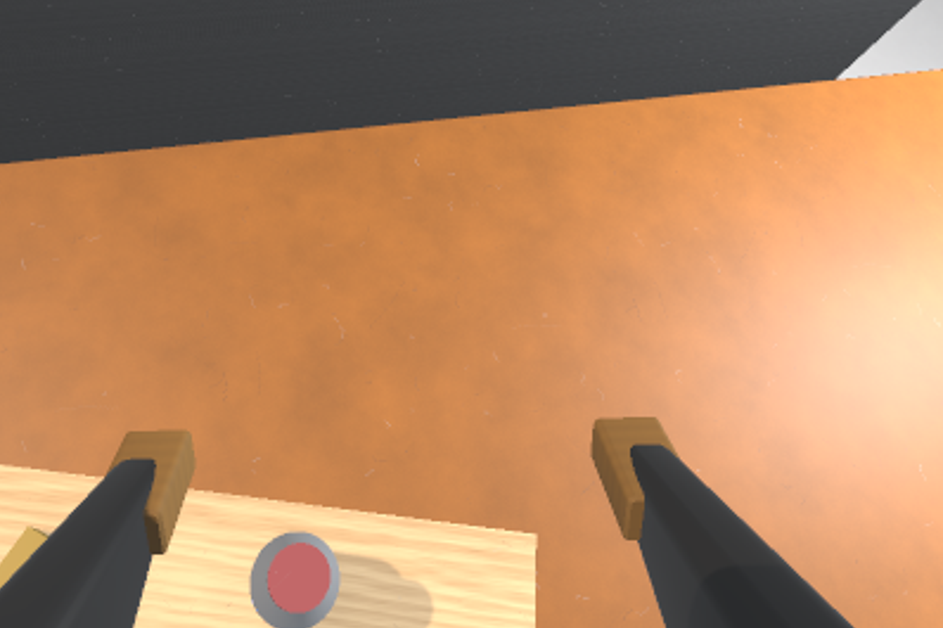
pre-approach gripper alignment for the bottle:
Left 44 millimeters, down 215 millimeters
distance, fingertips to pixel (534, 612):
441 millimeters
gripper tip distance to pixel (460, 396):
442 millimeters
